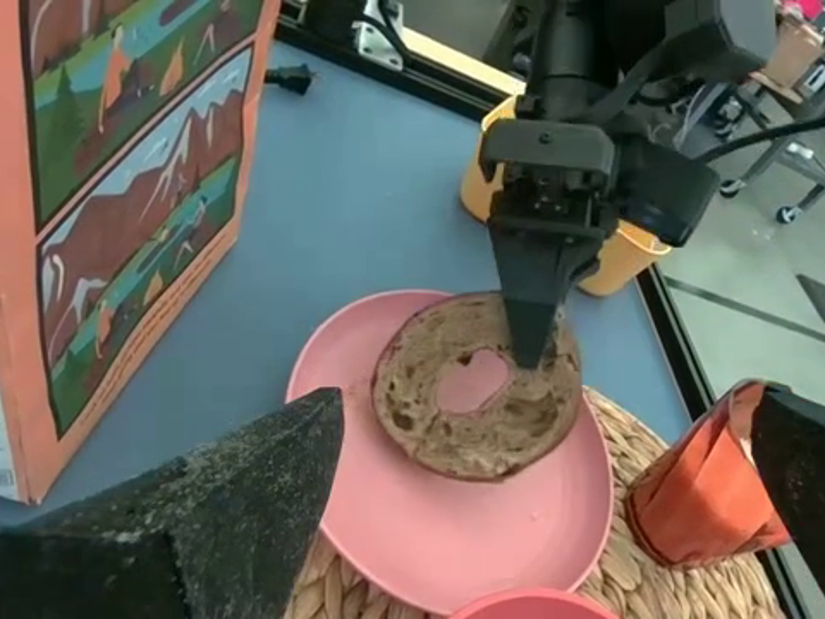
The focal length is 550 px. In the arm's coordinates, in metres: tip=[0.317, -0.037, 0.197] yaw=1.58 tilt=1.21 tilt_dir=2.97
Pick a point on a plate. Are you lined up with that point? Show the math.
Plate: pixel (466, 537)
Spot straight below the gripper: below the picture
Error right in the picture ~ 0.066 m
Error up in the picture ~ 0.062 m
Picture right, in the arm's axes = (cos(yaw), sin(yaw)) = (cos(1.58), sin(1.58)) = (-0.009, 1.000)
Picture up, in the arm's axes = (-sin(yaw), cos(yaw)) = (-1.000, -0.009)
Move = error right * picture right + error up * picture up = 0.066 * (-0.009, 1.000) + 0.062 * (-1.000, -0.009) = (-0.063, 0.065) m
New position = tip + move = (0.317, -0.037) + (-0.063, 0.065) = (0.254, 0.028) m
Length of the move = sqrt((-0.063)**2 + 0.065**2) = 0.091 m
Lined up (within 0.02 m)? 0.091 >= 0.02, so no
